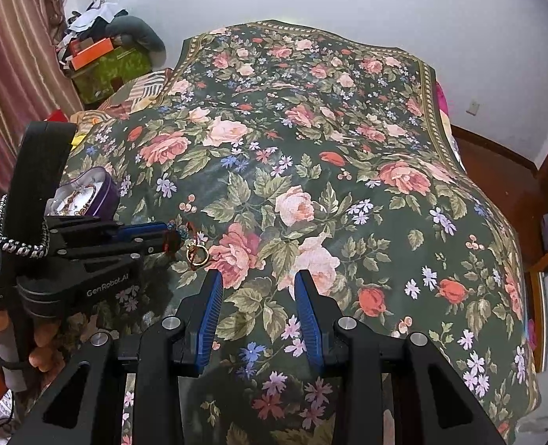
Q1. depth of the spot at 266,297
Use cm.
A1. Close to 16.3 centimetres.

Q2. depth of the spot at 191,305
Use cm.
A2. Close to 8.8 centimetres.

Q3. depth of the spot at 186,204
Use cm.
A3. Close to 21.8 centimetres.

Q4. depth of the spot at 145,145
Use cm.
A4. Close to 25.7 centimetres.

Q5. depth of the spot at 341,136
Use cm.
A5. Close to 36.5 centimetres.

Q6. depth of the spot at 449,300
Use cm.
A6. Close to 11.7 centimetres.

